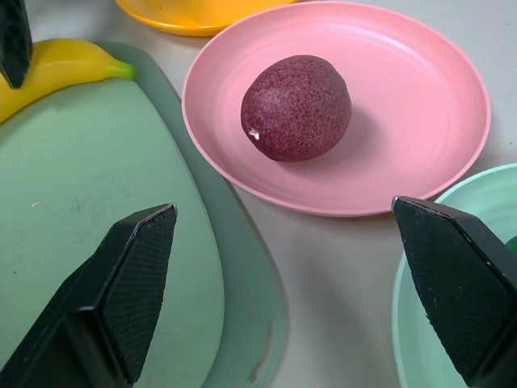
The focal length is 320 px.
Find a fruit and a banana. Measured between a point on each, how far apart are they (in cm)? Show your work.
Fruit: pixel (296, 105), depth ≈ 16.6 cm
Banana: pixel (61, 62), depth ≈ 24.2 cm
Offset across the image ≈ 17.8 cm
Depth offset = 24.2 - 16.6 = 7.6 cm
Total distance = √(offset across the image² + depth offset²) = √(17.8² + 7.6²) = 19.4 cm
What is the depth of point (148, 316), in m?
0.075
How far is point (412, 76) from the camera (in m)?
0.227
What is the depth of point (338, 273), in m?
0.167
